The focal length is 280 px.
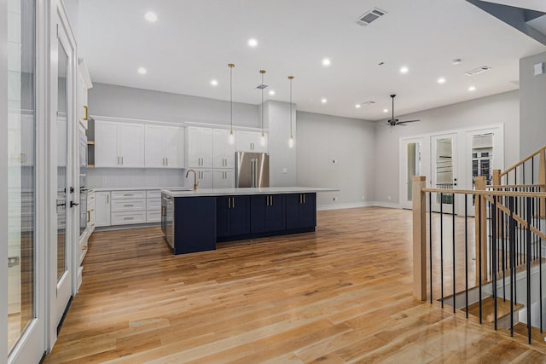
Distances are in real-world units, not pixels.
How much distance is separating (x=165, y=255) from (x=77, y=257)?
4.68 ft

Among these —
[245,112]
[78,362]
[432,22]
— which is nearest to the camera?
[78,362]

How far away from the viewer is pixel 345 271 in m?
3.28

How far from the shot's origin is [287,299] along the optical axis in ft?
8.32

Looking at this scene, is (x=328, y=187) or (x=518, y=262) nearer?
(x=518, y=262)

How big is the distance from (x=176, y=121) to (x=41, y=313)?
5.94 metres

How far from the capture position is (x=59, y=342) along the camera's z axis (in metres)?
1.88

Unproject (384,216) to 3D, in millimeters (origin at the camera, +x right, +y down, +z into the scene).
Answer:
(3002, 943, 7609)

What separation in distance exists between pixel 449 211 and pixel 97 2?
30.1 feet

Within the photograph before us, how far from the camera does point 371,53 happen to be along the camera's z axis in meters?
4.78

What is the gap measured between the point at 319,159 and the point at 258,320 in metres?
7.53

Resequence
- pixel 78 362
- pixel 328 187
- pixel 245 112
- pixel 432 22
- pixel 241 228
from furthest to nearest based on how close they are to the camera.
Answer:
pixel 328 187
pixel 245 112
pixel 241 228
pixel 432 22
pixel 78 362

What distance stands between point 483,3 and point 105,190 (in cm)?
689

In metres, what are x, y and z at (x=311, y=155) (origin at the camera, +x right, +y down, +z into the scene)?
(1.26, -0.86, 9.15)

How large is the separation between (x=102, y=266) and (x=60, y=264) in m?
1.37

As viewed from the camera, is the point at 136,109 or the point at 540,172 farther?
the point at 136,109

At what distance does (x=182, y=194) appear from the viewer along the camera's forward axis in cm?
400

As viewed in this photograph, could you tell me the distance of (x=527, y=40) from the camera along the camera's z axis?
4.34 meters

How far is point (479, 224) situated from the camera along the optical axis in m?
2.70

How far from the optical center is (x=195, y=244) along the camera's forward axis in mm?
4148

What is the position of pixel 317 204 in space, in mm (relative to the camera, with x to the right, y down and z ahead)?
(1432, 709, 9023)

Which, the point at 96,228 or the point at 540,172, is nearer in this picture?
the point at 540,172

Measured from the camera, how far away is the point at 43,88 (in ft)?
5.64
